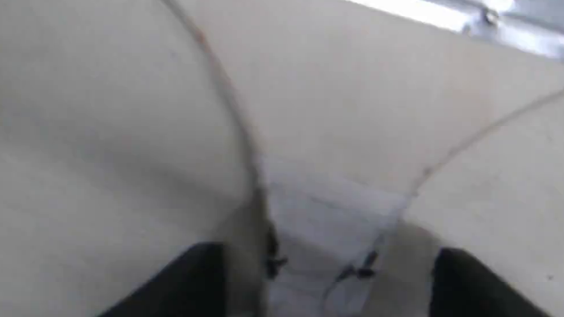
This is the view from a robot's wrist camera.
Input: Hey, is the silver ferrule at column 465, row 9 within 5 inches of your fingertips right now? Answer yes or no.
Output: yes
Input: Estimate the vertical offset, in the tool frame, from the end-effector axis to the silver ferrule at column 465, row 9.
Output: up: 2.4 inches
